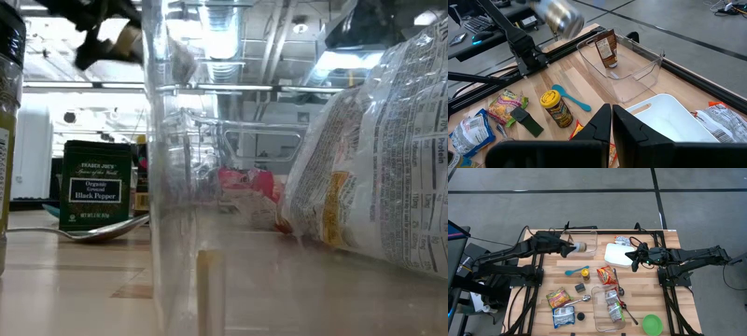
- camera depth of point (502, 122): 48 cm.
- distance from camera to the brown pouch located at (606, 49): 53 cm.
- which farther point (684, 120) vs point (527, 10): Point (527, 10).
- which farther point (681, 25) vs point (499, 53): Point (499, 53).
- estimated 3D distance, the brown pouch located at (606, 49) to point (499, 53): 322 cm.
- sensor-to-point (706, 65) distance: 172 cm.
